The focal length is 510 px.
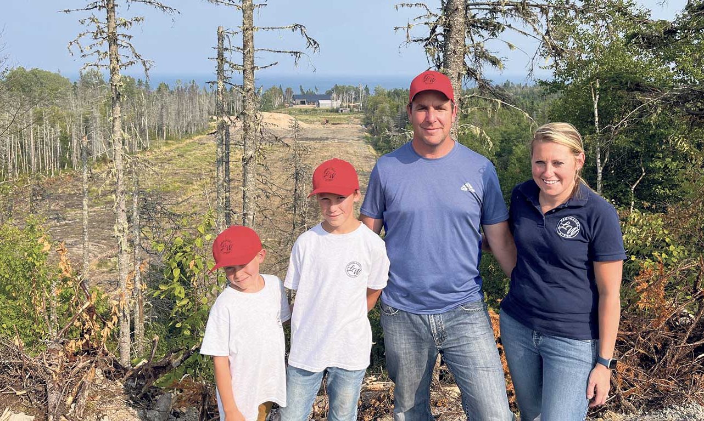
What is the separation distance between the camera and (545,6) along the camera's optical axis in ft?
26.8

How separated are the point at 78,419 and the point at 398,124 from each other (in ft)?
211

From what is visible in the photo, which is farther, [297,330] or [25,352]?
[25,352]

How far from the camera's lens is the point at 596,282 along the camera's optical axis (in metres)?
2.46

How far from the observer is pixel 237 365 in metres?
2.67

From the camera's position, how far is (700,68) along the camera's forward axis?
16.0m

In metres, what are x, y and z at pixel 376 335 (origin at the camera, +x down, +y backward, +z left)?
(4.26, -17.25, -0.85)

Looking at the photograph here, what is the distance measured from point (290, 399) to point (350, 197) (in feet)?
3.73

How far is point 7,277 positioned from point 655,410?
13.7 metres

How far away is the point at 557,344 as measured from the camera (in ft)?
8.19

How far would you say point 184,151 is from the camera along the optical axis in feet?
221

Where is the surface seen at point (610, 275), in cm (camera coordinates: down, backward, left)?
(31, -238, -122)

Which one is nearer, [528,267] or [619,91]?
[528,267]

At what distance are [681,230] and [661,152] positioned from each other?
12.8 metres

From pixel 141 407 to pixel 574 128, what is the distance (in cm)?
354

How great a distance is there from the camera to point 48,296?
457 cm

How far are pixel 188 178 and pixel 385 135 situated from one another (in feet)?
135

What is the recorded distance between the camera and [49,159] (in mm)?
57531

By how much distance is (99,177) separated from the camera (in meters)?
17.2

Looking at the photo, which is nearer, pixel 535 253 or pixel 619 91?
pixel 535 253

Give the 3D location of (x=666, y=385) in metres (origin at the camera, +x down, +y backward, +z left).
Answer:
(1.43, -4.14, -2.58)

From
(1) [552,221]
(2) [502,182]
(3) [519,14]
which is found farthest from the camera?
(2) [502,182]

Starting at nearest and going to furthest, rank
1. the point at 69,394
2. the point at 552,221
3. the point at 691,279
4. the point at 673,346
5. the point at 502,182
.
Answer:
the point at 552,221
the point at 69,394
the point at 673,346
the point at 691,279
the point at 502,182
